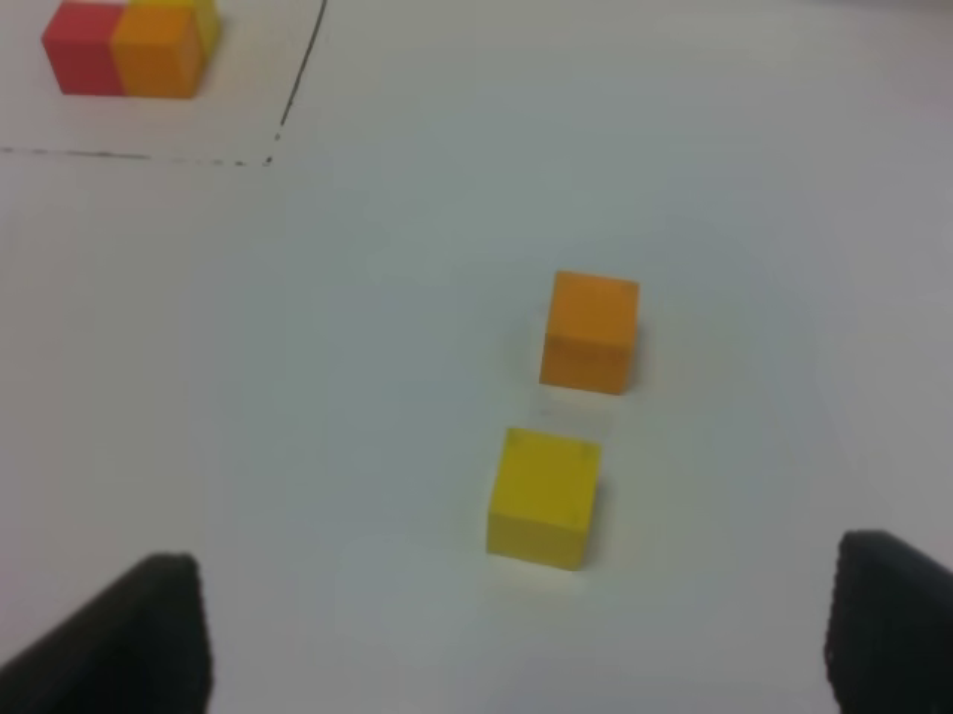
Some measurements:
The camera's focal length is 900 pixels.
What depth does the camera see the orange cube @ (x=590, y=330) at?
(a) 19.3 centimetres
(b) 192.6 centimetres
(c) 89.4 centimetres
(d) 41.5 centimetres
d
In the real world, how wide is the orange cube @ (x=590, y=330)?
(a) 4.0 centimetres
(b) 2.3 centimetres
a
